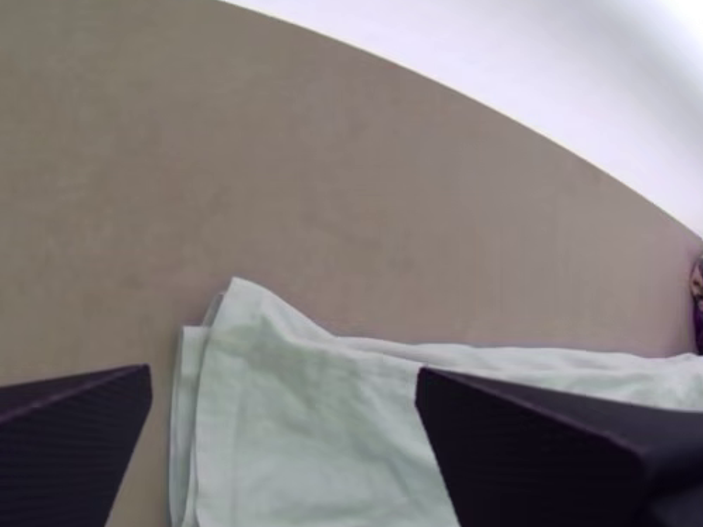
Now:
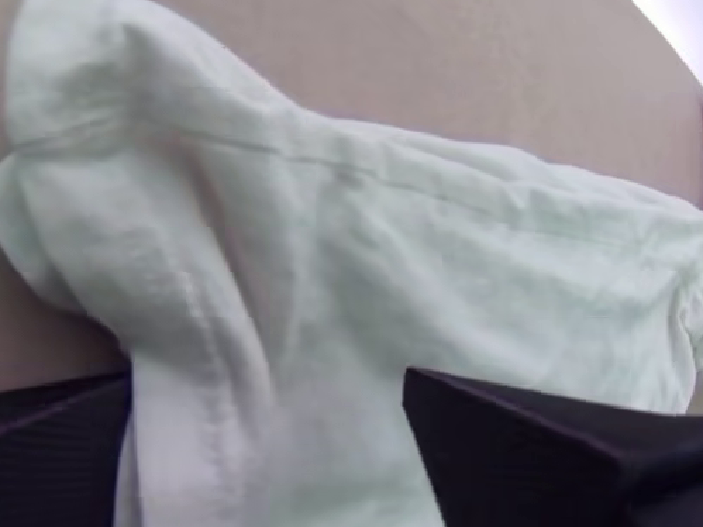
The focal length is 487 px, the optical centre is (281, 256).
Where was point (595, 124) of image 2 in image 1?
[547, 310]
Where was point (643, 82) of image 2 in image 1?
[613, 261]
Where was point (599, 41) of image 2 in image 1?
[570, 240]
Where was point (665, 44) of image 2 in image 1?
[656, 213]
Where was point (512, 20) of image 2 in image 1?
[488, 248]
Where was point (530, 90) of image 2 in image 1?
[491, 297]
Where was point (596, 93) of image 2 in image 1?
[555, 285]
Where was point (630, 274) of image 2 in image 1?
hidden
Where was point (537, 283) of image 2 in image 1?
hidden
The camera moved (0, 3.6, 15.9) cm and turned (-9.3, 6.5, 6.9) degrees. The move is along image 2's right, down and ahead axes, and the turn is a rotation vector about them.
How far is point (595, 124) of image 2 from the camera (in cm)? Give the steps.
Match in image 1: (547, 310)
Lens distortion: too large to triangulate
Depth ≈ 23.4 cm
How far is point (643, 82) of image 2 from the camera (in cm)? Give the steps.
Match in image 1: (613, 261)
Lens distortion: too large to triangulate
Depth ≈ 29.6 cm
